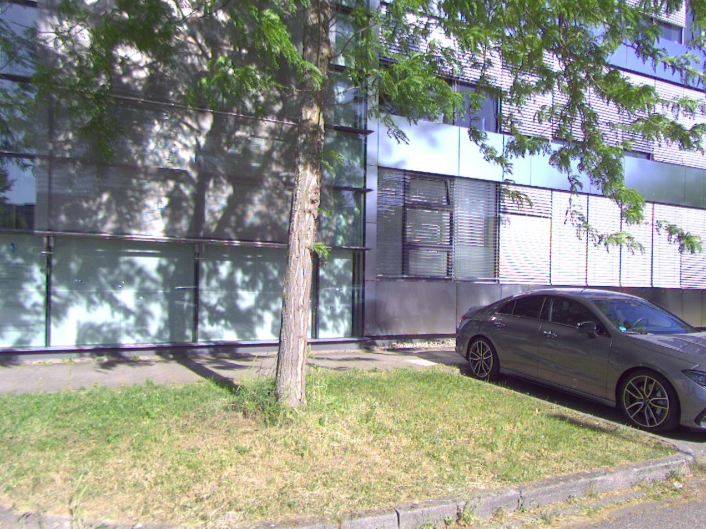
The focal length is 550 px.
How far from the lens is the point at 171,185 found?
8820mm

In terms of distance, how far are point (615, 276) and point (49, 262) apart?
13156 mm

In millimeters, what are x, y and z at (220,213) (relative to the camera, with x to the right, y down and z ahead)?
(-2220, -821, 9153)

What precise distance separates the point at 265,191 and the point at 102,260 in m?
2.83

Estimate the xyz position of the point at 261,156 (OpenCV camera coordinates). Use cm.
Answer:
(-156, -176, 937)

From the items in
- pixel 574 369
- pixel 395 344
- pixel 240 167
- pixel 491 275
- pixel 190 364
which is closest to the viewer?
pixel 574 369

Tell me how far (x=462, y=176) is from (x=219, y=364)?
7053mm

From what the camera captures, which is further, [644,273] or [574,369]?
[644,273]

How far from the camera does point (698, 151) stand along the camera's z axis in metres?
6.47

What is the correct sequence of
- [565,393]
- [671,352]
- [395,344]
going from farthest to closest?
1. [395,344]
2. [565,393]
3. [671,352]

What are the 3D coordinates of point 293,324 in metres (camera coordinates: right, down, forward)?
(-0.57, 0.55, 5.12)

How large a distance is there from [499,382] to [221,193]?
5288mm

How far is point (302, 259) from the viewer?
5194 millimetres

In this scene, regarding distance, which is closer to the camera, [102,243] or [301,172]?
[301,172]

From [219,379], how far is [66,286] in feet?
10.7

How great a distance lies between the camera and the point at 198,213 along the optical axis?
8994mm

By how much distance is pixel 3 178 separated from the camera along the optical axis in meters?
29.4

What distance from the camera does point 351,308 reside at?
10815mm

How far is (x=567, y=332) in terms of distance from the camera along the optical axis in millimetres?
6856

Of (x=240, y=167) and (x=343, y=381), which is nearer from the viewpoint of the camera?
(x=343, y=381)

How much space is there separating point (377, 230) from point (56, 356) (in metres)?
6.47

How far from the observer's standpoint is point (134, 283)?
8822mm

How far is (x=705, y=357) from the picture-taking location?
5.52 m
